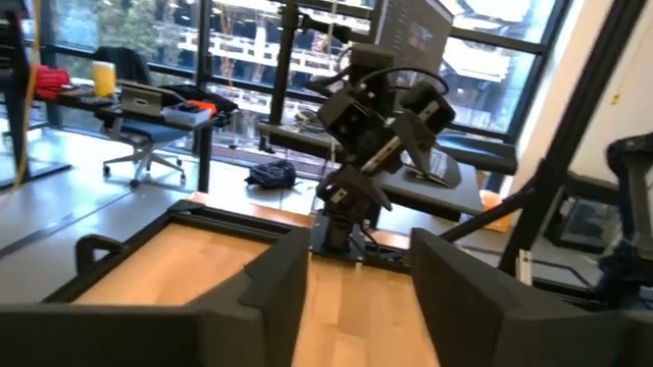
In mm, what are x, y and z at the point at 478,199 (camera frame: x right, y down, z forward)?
(481, 41, 1066)

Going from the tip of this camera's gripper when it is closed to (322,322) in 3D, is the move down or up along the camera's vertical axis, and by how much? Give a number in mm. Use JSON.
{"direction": "down", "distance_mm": 201}

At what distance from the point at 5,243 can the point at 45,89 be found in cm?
87.3

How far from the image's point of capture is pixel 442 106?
37.8 centimetres

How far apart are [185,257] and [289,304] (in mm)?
609

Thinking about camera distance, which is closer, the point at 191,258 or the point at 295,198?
the point at 191,258

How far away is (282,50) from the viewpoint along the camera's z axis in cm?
109.3

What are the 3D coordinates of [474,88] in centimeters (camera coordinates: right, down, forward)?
(141.6, -96.1, 319.7)

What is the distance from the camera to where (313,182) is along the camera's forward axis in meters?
3.30

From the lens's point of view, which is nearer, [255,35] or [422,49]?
[422,49]

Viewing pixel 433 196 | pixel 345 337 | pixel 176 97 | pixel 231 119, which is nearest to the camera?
pixel 345 337

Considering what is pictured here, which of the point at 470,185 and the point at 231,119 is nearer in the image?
the point at 470,185

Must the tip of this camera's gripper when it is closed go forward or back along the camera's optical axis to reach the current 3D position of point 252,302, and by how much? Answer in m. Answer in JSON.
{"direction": "back", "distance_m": 0.049}

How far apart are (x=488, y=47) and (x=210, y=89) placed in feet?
8.98

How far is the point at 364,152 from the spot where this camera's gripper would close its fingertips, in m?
0.31

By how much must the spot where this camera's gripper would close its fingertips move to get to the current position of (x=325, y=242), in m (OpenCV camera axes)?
(-0.018, 0.101, 0.610)

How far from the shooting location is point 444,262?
0.08m

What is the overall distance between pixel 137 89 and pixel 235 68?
1632 mm

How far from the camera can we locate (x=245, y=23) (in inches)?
124.43

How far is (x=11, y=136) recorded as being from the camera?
222.3 centimetres

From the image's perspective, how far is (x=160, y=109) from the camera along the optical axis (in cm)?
181.6

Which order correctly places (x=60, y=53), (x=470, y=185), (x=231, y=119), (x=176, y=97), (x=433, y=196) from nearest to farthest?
1. (x=433, y=196)
2. (x=470, y=185)
3. (x=176, y=97)
4. (x=231, y=119)
5. (x=60, y=53)

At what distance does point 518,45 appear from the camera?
9.862 ft

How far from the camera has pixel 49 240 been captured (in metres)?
1.85

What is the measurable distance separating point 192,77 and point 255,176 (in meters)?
1.32

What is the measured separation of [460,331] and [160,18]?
3.92 metres

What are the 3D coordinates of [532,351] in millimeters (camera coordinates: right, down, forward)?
(31, 25, 50)
